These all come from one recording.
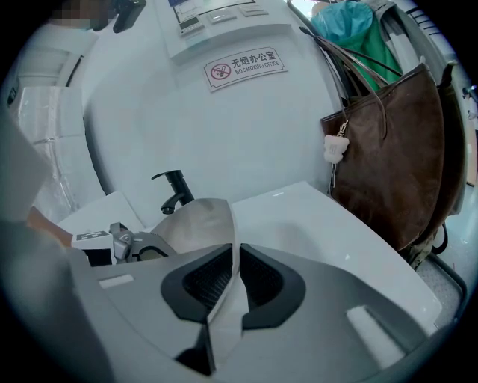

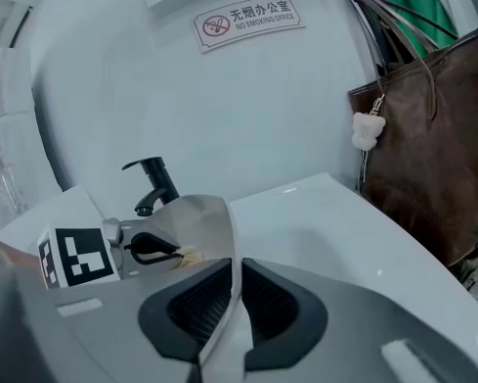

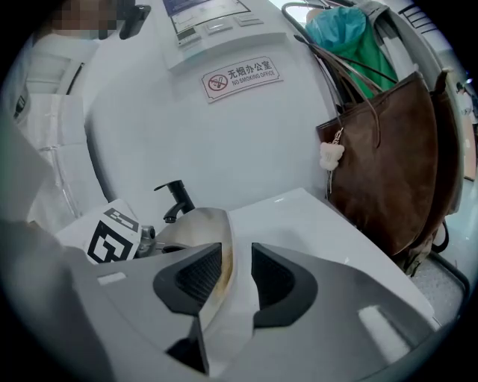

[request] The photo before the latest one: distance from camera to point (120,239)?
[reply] approx. 163 mm
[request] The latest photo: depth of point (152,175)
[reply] approx. 383 mm
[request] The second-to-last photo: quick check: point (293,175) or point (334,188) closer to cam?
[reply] point (334,188)
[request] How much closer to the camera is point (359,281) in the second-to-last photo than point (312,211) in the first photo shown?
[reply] 101 mm
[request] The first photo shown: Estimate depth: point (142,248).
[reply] approx. 149 mm
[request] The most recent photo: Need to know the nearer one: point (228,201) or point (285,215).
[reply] point (285,215)
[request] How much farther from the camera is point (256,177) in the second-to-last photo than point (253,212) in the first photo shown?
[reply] 64 mm
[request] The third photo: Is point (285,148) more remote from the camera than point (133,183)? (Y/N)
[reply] N
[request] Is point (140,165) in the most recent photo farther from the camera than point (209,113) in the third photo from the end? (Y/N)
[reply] Y
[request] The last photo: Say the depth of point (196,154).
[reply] approx. 359 mm
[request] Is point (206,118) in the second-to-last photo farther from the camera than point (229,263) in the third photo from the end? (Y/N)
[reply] Y
